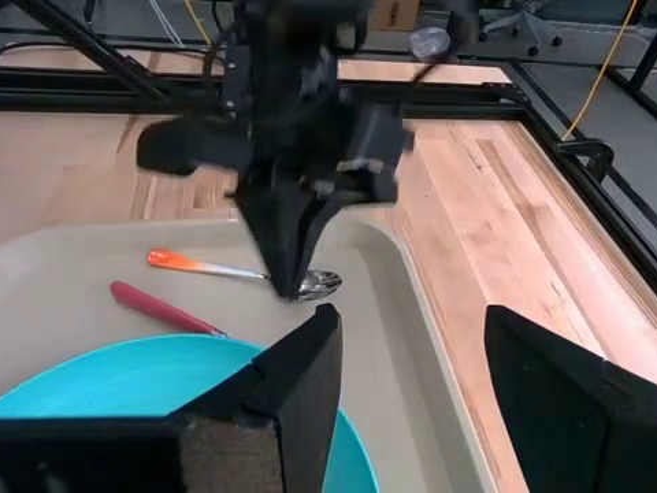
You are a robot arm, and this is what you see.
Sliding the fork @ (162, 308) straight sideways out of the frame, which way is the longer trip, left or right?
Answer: Right
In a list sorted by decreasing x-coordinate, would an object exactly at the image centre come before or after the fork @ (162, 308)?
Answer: Before
